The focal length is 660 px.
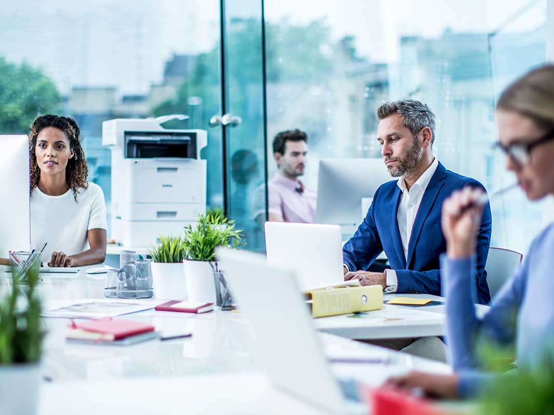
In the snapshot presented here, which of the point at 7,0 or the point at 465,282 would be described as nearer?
the point at 465,282

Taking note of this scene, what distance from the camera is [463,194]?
121 cm

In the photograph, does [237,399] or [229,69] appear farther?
[229,69]

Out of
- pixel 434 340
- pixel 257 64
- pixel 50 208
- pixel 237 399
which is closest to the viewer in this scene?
pixel 237 399

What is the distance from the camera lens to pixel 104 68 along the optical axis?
6035 mm

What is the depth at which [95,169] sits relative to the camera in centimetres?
593

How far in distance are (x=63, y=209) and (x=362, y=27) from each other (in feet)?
11.2

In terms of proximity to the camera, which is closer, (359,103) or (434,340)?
(434,340)

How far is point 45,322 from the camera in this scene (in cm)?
179

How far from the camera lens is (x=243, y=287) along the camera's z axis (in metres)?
1.11

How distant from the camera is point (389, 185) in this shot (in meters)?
2.84

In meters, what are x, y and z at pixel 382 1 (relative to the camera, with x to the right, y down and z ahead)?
(0.90, -1.76, 5.60)

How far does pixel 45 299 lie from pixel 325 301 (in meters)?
0.94

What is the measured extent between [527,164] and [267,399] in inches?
23.9

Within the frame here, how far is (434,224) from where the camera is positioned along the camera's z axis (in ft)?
8.35

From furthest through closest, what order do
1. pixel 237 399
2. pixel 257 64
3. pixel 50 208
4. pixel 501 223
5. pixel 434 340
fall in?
1. pixel 257 64
2. pixel 501 223
3. pixel 50 208
4. pixel 434 340
5. pixel 237 399

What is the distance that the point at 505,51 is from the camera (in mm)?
4629

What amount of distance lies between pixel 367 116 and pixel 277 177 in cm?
111

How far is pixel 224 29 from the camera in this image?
18.9ft

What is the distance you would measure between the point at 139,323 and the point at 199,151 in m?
3.04

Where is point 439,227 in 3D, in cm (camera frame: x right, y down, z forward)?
(63, 8, 254)

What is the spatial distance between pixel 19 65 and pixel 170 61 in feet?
4.37

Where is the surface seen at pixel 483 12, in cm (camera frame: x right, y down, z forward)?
(152, -144, 484)
